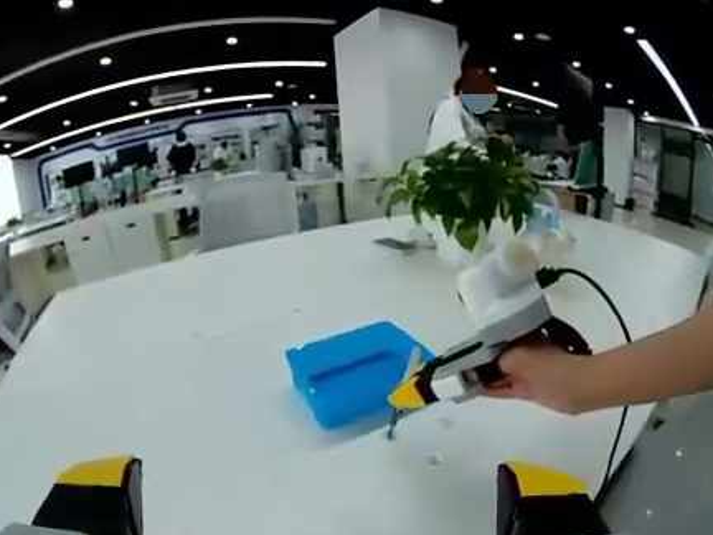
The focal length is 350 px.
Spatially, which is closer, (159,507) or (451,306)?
(159,507)

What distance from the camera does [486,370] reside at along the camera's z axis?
28.2 centimetres

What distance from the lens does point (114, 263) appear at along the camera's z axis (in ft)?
7.222

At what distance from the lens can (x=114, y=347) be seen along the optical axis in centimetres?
54.9

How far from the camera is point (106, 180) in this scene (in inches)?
159.55

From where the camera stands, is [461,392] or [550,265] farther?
[550,265]

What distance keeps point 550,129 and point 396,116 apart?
3736 millimetres

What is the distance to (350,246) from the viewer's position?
1061mm

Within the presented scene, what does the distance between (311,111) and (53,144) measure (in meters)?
4.400

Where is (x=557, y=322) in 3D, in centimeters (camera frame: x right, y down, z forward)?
(18.2, 4.6, 27.5)

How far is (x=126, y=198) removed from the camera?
13.952 ft

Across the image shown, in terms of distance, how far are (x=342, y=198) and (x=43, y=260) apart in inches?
135.34

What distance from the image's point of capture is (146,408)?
1.328 feet

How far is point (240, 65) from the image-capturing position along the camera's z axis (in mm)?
4017

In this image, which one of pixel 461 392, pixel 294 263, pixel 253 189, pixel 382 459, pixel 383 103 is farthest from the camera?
pixel 383 103

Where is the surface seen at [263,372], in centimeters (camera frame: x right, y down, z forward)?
(-14.0, 15.9, 49.7)

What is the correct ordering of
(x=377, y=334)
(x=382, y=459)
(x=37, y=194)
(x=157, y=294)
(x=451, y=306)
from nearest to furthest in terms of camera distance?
(x=382, y=459) → (x=377, y=334) → (x=451, y=306) → (x=157, y=294) → (x=37, y=194)

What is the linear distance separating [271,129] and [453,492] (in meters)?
5.542

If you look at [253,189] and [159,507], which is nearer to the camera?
[159,507]

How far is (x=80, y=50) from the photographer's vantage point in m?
2.073

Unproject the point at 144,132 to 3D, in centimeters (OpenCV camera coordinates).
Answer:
(-323.3, -219.2, 442.3)

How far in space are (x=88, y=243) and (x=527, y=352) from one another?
2.813m

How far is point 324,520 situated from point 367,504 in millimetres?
46
